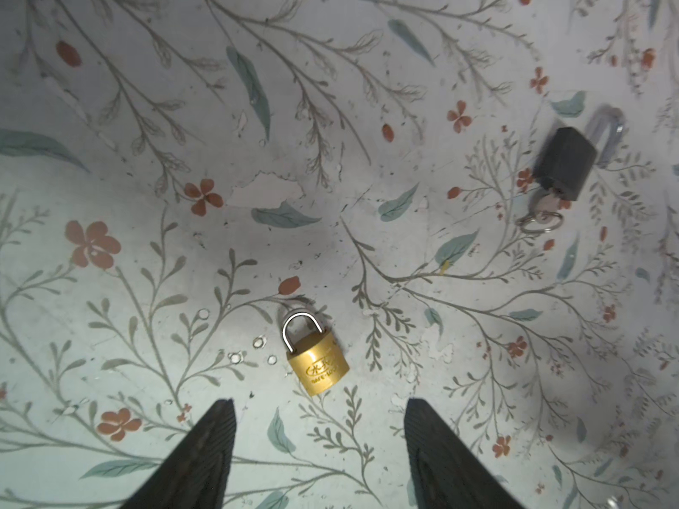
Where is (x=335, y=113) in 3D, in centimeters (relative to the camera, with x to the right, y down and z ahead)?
(-0.3, -6.1, 13.0)

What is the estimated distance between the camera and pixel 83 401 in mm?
117

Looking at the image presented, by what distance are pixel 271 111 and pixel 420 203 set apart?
0.283 ft

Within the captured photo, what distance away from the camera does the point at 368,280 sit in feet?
0.50

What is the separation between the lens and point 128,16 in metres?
0.10

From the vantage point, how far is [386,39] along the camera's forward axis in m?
0.13

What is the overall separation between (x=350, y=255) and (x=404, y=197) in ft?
0.13

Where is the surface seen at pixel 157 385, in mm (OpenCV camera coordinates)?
(-84, 57, 126)

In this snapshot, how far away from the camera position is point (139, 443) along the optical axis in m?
0.13

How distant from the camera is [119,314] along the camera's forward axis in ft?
0.38

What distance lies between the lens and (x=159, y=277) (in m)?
0.12

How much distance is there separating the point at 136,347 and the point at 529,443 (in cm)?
27.4

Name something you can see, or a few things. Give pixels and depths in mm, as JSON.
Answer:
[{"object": "small brass padlock", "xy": [317, 359], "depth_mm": 139}, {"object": "black padlock", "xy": [563, 166], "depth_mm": 169}]

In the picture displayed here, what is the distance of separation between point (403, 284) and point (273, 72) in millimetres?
116

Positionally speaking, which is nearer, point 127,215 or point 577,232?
point 127,215

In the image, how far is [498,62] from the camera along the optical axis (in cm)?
15.4

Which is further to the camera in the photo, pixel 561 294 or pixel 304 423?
pixel 561 294

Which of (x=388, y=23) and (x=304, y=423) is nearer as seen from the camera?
(x=388, y=23)
